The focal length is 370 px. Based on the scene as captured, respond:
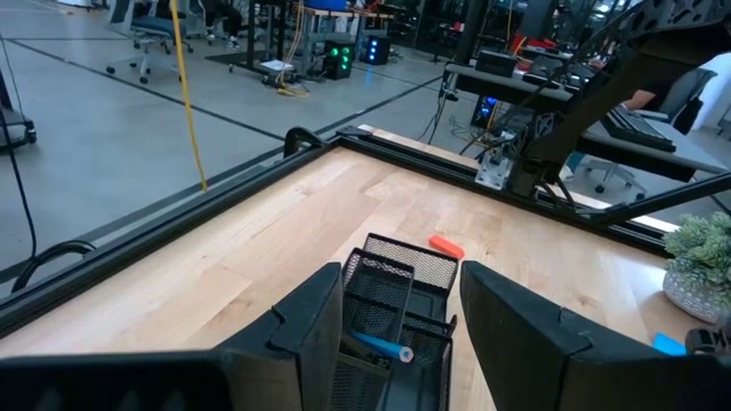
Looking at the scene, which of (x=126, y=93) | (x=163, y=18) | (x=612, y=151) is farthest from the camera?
(x=163, y=18)

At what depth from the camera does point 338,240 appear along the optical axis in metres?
0.48

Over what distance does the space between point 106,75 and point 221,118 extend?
1343 mm

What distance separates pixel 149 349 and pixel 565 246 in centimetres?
56.4

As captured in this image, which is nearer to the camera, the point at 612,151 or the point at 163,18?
the point at 612,151

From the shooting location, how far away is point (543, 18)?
100.4 centimetres

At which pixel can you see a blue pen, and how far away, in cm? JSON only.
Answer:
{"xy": [377, 345], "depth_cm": 21.7}

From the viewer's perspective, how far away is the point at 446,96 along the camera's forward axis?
1.20 metres

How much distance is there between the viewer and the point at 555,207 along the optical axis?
65.5 centimetres

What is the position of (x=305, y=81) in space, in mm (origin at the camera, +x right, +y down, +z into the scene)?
(-755, -1530, 4426)

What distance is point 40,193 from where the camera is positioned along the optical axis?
1.76 m

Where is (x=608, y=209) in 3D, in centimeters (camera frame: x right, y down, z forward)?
(41.1, 0.1, 62.8)

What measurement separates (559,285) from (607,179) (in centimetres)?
317.9

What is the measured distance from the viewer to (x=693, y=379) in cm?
3.9

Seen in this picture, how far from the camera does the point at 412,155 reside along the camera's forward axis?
764 millimetres

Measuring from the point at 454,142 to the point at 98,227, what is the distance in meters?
2.71

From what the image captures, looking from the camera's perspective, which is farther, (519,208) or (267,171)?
(519,208)

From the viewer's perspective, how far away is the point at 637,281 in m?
0.53
